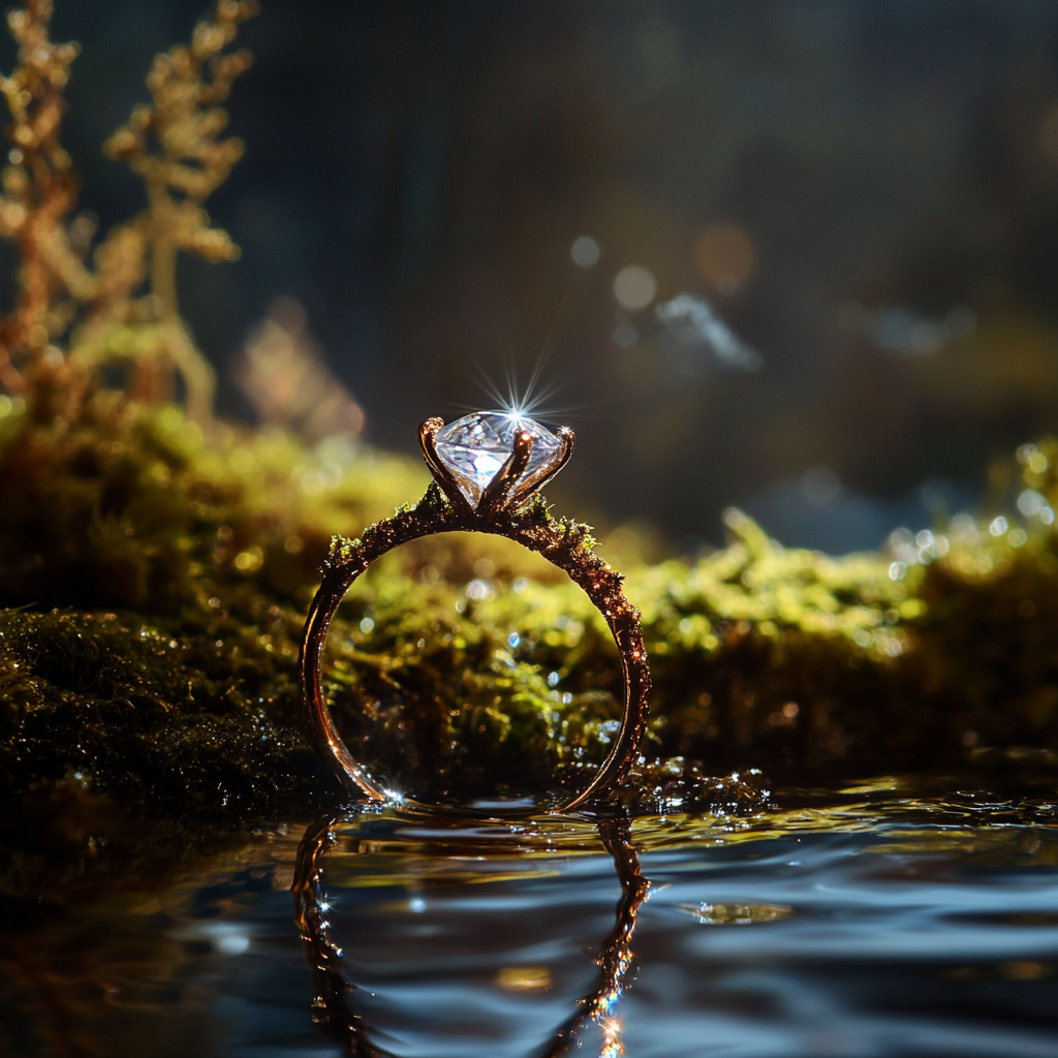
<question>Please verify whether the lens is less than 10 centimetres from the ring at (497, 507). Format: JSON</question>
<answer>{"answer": true}</answer>
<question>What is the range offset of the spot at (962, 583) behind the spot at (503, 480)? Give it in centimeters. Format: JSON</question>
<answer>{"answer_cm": 2.5}</answer>
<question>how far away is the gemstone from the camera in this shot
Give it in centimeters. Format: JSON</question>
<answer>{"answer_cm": 7.7}</answer>
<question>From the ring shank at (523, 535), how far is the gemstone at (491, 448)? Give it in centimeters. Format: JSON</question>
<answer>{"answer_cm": 0.6}</answer>
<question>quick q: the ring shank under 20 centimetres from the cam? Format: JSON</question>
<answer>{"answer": true}</answer>
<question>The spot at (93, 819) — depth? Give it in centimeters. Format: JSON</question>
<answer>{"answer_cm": 6.7}</answer>
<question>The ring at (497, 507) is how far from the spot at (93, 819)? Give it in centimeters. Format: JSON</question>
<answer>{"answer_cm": 2.9}</answer>
